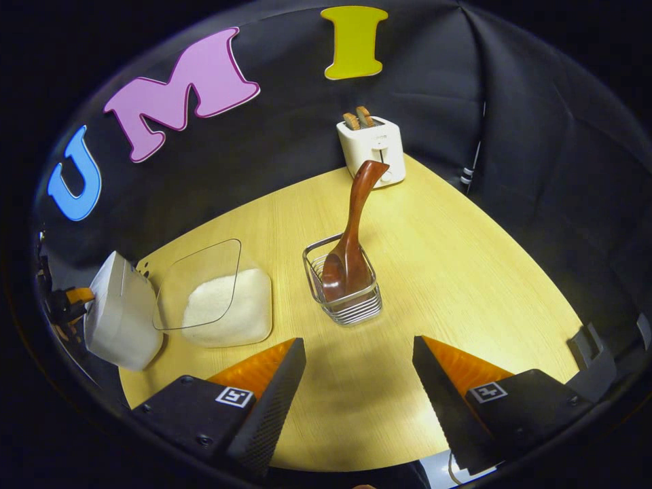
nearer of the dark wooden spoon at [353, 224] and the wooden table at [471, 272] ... The dark wooden spoon
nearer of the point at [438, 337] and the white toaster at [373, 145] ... The point at [438, 337]
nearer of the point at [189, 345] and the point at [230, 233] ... The point at [189, 345]
